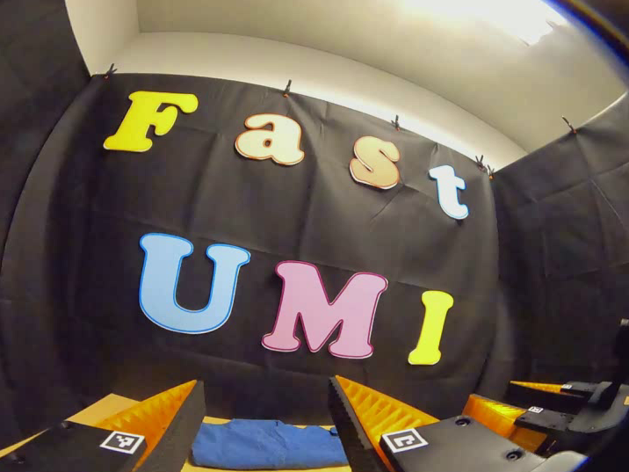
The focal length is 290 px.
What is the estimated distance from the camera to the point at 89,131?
75.2cm

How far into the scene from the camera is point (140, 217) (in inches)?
29.49

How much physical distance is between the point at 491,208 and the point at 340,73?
0.979m

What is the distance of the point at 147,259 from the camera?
0.724 metres

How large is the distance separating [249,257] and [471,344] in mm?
905

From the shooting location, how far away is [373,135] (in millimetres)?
1042

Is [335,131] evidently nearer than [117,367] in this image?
No

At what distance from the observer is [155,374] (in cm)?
66.3

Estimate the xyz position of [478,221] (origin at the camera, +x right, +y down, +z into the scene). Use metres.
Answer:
(0.695, -0.086, 1.037)

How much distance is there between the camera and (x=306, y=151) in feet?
3.113

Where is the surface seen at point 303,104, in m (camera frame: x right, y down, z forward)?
(-0.020, -0.602, 1.016)

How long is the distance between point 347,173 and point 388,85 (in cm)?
69.3

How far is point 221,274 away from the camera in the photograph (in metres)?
0.764

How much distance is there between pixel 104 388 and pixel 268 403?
0.560m

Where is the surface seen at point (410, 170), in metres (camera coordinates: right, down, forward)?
(0.382, -0.290, 1.030)

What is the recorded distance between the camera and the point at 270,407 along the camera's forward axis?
716mm

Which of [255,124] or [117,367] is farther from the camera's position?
[255,124]

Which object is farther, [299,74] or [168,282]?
[299,74]

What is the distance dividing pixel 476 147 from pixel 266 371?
4.683ft

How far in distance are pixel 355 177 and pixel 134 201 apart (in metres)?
0.746

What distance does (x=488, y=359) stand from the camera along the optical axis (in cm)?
87.8
